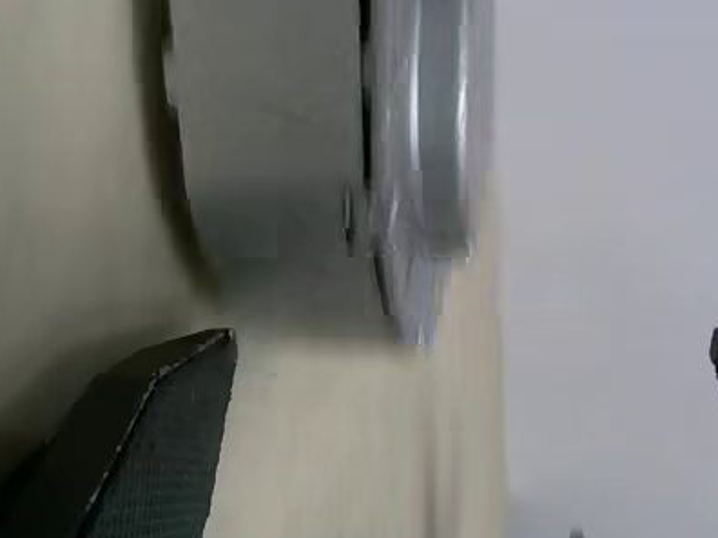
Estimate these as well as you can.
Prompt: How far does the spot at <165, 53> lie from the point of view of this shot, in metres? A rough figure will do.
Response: 0.09m

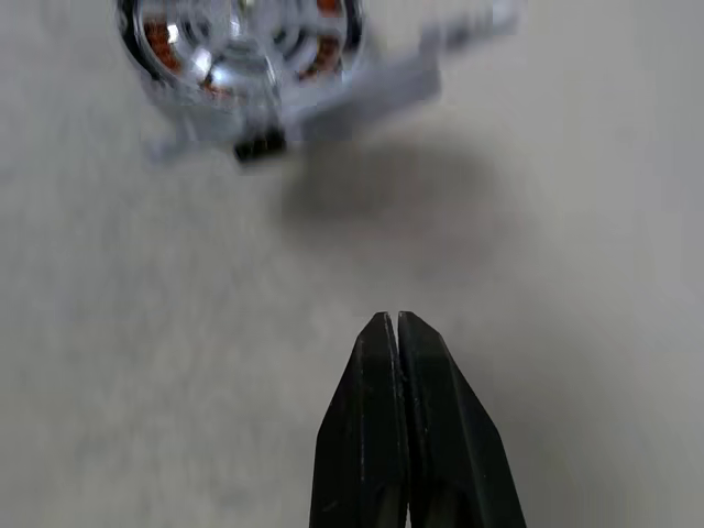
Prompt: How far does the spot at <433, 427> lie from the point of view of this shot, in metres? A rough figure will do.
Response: 0.07m

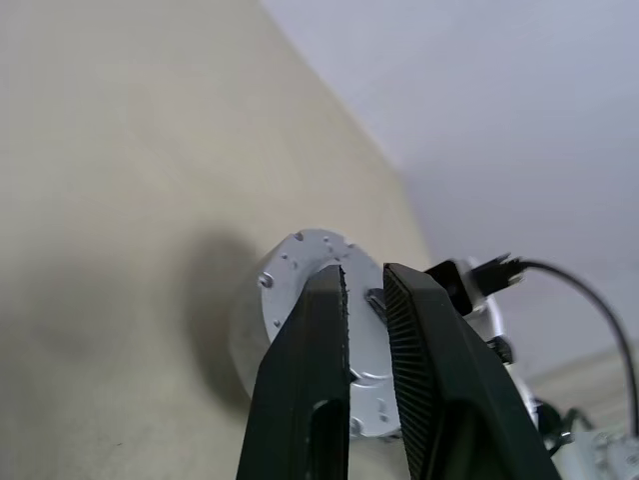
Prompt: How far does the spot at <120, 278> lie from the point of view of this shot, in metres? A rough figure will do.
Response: 0.17m

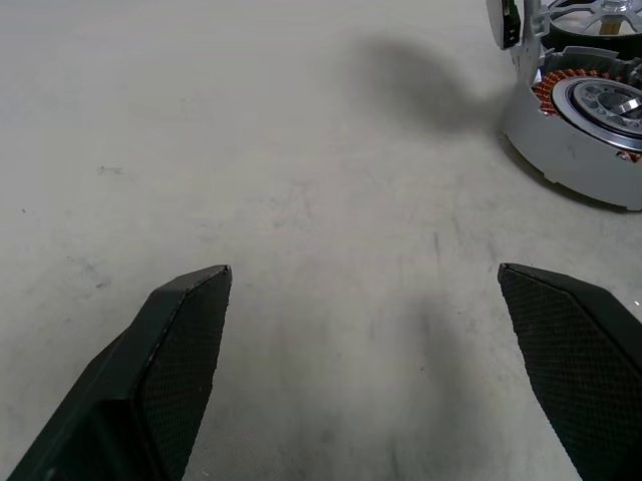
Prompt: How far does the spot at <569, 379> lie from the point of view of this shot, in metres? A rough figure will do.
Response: 0.07m

